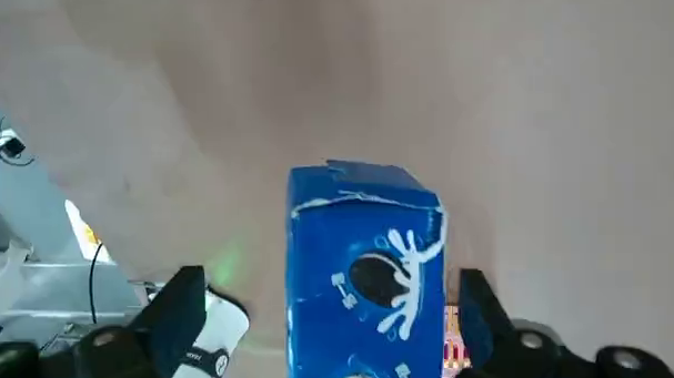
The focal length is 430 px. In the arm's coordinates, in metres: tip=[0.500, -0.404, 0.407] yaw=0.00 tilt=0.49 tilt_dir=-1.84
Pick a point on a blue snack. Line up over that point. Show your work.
Blue snack: at (364, 278)
Where the gripper would land: (334, 274)
Error right in the picture ≈ 0.012 m
Error up in the picture ≈ 0.005 m
Picture right, in the arm's axes = (cos(yaw), sin(yaw)) = (cos(0.00), sin(0.00)) = (1.000, 0.000)
Picture up, in the arm's axes = (-sin(yaw), cos(yaw)) = (0.000, 1.000)
Move = error right × picture right + error up × picture up = 0.012 × (1.000, 0.000) + 0.005 × (0.000, 1.000) = (0.012, 0.005) m
Goal = tip + move = (0.500, -0.404) + (0.012, 0.005) = (0.512, -0.399) m
Length of the move = √(0.012² + 0.005²) = 0.013 m
Lined up already (within 0.02 m)? 0.013 < 0.02, so yes
